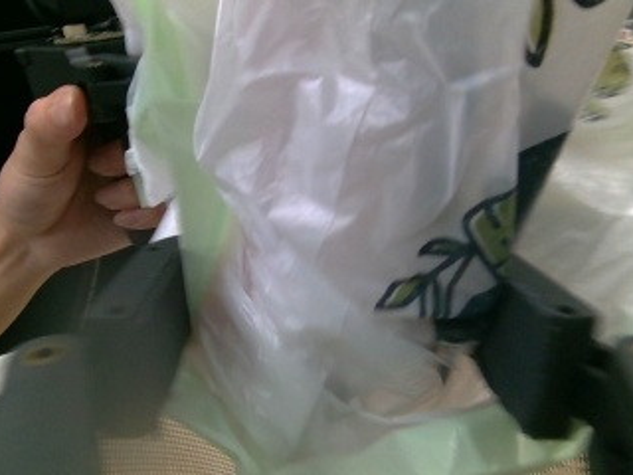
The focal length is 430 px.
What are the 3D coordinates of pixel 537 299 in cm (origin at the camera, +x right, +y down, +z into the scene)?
(3.8, 1.1, 7.7)

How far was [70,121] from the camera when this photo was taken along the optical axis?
161mm

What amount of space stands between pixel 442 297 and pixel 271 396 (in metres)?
0.039

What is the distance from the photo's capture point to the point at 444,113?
2.53 inches

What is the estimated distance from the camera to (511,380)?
0.084m

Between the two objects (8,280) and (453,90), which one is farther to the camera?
(8,280)

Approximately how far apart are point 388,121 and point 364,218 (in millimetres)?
16

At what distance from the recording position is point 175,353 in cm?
8.7

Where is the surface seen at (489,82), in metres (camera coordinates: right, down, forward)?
(0.024, -0.022, 0.063)

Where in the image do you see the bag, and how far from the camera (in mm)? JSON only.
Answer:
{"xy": [337, 198], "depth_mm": 70}

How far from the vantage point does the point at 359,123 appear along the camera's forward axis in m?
0.065

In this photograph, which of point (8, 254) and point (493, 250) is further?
point (8, 254)

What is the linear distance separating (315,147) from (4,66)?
119.6 cm

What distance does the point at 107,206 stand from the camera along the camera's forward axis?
22.2cm

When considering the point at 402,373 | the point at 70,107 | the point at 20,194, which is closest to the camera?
the point at 402,373

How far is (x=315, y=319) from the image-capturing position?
0.079m

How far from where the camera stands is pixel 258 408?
0.293ft

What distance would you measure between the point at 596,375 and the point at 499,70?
50 mm
